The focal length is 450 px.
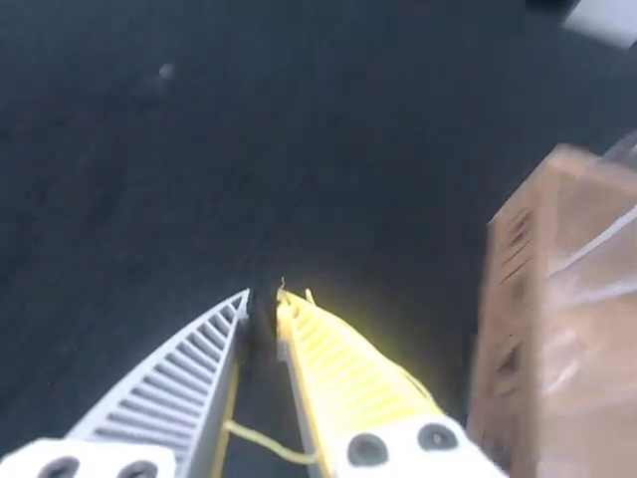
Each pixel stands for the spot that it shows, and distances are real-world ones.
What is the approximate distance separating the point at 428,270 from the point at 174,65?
0.190m

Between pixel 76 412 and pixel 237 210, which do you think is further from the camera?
pixel 237 210

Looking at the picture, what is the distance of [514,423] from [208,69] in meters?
0.242

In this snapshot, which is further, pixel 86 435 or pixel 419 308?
pixel 419 308

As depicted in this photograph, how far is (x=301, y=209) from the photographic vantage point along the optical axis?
22.7 cm

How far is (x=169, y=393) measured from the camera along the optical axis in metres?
0.090

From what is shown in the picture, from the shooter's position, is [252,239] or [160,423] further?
[252,239]

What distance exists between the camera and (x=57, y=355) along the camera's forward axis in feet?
0.557

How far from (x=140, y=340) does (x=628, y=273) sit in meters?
0.227

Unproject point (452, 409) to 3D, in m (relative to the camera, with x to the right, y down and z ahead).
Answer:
(0.058, 0.071, 0.183)

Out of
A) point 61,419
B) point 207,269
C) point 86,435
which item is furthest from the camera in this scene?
point 207,269

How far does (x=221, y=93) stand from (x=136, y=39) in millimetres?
66

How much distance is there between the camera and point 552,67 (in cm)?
32.9

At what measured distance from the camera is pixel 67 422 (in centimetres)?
15.9

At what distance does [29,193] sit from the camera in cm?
20.4

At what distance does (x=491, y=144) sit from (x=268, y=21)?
0.169 metres

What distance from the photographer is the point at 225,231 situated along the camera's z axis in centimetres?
21.4

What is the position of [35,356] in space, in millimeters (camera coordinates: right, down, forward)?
(-101, 45, 168)

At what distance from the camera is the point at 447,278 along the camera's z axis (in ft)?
0.705

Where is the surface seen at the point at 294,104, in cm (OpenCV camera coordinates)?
(-0.8, -7.7, 26.9)

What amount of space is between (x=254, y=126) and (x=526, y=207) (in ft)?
0.479

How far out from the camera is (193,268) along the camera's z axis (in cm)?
20.1

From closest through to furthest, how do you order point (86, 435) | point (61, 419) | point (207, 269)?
point (86, 435) → point (61, 419) → point (207, 269)
